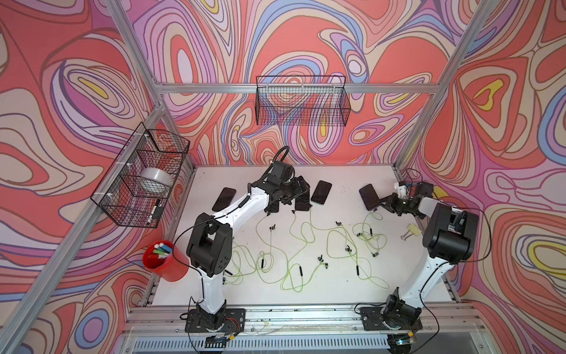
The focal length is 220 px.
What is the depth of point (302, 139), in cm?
114.4
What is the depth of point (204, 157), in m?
1.224
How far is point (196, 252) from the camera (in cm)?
51.4
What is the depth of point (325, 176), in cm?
126.9
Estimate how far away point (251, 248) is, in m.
0.918
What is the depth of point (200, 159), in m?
1.231
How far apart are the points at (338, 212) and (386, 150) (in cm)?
48.2
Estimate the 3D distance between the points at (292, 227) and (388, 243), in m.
0.419
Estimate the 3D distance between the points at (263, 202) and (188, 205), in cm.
61.5
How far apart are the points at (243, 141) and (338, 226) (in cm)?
64.7
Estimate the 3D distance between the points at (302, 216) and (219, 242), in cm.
58.0
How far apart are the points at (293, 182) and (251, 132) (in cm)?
44.1
